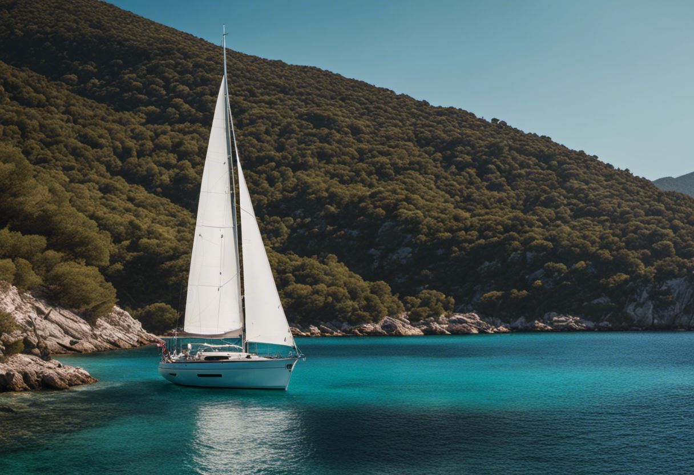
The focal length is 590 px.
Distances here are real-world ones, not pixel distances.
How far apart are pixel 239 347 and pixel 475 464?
61.0ft

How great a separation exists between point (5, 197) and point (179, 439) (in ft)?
135

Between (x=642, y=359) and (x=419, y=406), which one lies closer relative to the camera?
(x=419, y=406)

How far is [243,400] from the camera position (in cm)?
3288

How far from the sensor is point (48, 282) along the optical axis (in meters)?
55.8

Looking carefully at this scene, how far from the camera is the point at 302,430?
26.0 m

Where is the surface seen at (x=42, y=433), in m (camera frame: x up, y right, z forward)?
(-8.07, -12.53, 24.34)

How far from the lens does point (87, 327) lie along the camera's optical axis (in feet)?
195

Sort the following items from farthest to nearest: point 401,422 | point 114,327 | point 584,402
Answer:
point 114,327 → point 584,402 → point 401,422

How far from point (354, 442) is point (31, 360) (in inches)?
919

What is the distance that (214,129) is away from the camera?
34.3 metres

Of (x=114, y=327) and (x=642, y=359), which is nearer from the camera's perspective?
(x=642, y=359)

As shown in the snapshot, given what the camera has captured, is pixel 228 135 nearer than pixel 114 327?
Yes

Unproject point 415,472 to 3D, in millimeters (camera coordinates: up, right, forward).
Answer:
(-7889, 2310, 19875)

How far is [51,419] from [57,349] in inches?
1197

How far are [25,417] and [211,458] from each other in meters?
10.9

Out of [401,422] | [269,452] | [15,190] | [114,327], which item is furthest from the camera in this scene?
[114,327]

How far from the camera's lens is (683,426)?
27.3 metres

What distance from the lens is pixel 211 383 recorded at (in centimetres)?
3556

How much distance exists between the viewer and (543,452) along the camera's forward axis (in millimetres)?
22484

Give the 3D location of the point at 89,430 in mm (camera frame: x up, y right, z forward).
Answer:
(-8229, -10952, 25203)

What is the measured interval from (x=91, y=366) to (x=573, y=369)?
127 feet

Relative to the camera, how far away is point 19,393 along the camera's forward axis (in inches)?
1278
